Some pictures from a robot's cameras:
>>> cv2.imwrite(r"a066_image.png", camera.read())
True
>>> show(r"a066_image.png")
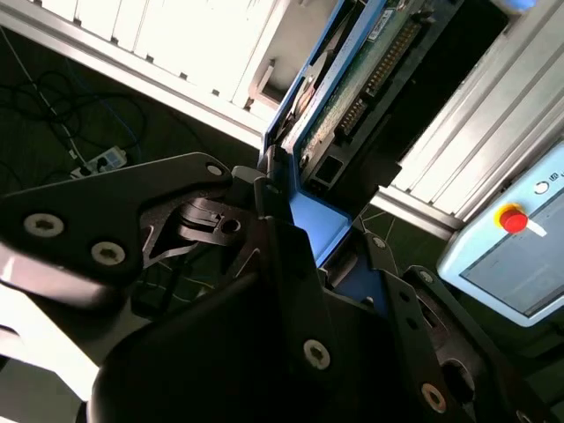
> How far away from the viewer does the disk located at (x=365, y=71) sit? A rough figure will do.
0.12 m
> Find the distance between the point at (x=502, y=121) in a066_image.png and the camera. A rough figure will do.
0.42 m
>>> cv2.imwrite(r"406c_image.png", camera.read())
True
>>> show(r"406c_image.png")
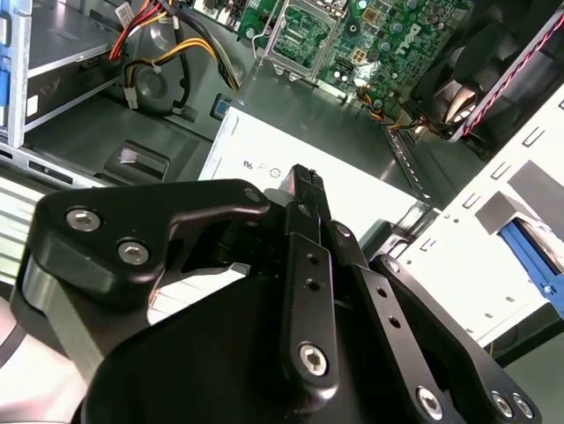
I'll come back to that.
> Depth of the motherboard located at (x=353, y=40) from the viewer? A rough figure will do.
0.29 m
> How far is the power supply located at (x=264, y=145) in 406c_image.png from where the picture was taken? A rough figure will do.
0.21 m
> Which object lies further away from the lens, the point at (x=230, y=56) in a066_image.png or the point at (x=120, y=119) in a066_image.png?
the point at (x=120, y=119) in a066_image.png
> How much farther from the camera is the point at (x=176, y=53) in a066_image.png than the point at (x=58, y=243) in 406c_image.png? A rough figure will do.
0.32 m
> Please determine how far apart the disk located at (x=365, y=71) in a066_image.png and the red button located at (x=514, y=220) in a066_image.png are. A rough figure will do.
0.41 m
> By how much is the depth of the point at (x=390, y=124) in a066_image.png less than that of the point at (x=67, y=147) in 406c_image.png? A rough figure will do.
0.13 m
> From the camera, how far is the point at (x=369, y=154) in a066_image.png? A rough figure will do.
0.12 m
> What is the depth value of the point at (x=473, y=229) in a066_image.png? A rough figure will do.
0.46 m
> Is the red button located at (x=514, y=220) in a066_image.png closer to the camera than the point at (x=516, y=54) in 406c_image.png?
no
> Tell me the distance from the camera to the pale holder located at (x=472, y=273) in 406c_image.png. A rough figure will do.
0.46 m
